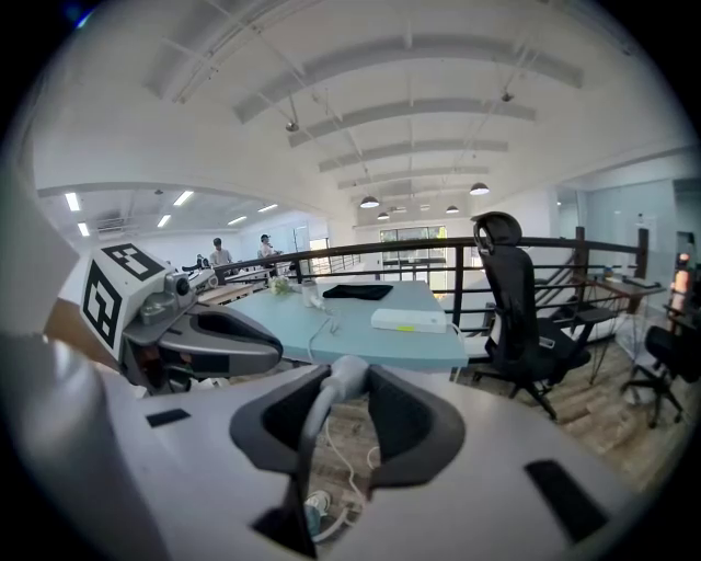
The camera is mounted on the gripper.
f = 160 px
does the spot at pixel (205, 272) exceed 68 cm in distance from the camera Yes.
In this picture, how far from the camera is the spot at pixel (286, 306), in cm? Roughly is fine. Approximately 78 cm.
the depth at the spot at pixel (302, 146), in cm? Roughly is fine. The spot at pixel (302, 146) sits about 329 cm away.
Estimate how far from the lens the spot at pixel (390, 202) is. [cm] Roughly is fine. Estimated at 632 cm.
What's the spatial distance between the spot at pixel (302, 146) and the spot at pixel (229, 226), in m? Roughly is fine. 4.86 m or so.
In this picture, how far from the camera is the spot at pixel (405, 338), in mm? Looks like 426 mm.
